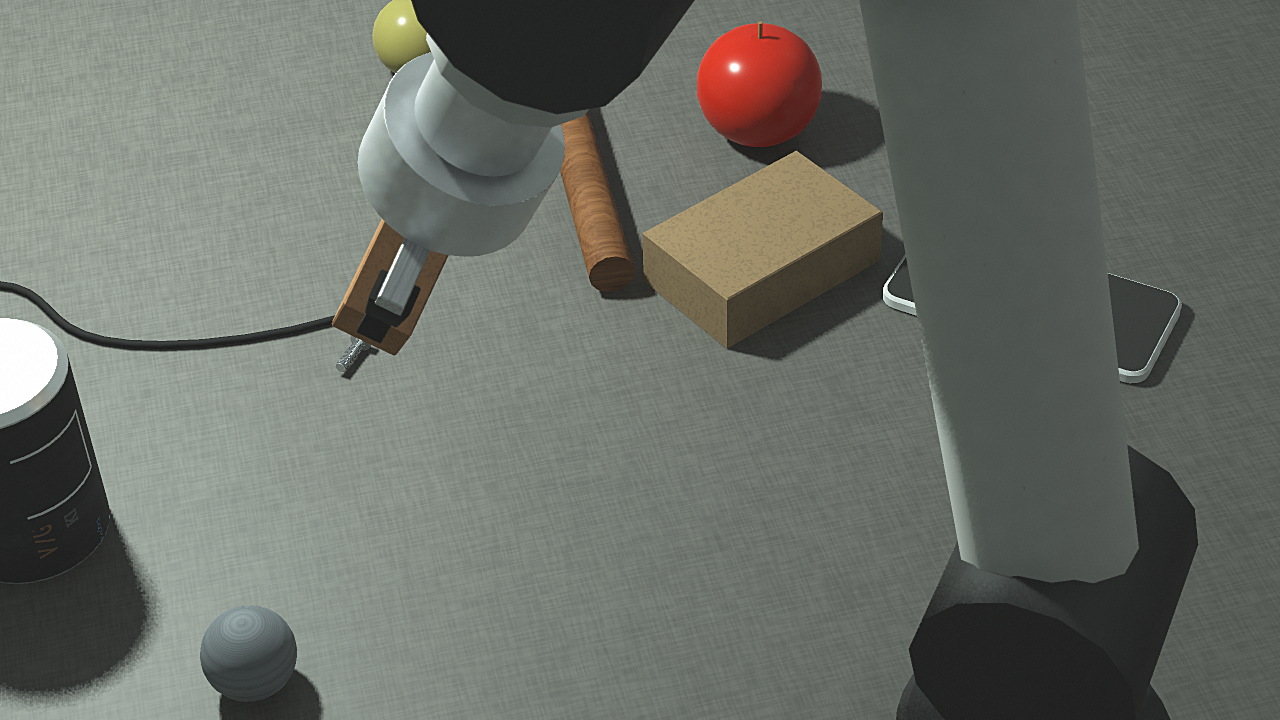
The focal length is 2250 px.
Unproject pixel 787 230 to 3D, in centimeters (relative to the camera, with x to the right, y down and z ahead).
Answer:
(7.8, -6.8, 118.8)

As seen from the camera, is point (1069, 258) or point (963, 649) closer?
point (1069, 258)

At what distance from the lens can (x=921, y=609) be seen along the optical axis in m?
1.044

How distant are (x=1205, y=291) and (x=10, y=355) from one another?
24.12 inches

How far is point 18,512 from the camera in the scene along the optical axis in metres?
1.032

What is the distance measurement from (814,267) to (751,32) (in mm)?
161

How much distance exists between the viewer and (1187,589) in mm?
1048

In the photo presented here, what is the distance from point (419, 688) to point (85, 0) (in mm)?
606

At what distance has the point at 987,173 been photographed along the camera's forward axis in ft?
2.380

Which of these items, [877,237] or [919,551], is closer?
[919,551]

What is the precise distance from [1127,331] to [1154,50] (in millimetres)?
263

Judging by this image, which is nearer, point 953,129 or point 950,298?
point 953,129

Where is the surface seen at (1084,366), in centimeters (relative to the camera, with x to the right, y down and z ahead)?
(15.5, 0.2, 78.4)

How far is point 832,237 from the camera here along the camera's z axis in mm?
1183

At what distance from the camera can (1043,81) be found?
2.332 ft

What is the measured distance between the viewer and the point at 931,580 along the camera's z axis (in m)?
1.056

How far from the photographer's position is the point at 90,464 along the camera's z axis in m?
1.058

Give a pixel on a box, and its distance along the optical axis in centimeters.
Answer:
[761,248], 117.8 centimeters
